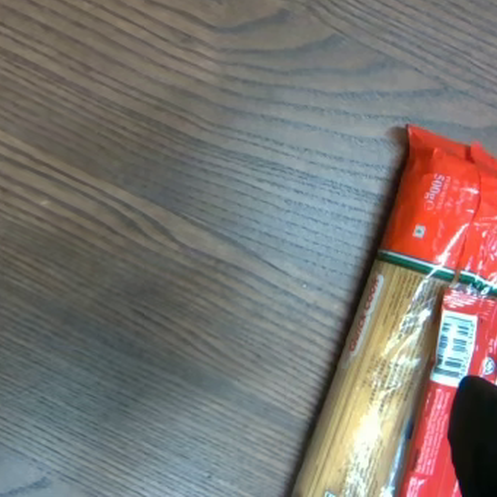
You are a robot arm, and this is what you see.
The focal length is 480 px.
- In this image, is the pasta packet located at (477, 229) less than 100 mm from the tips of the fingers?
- No.
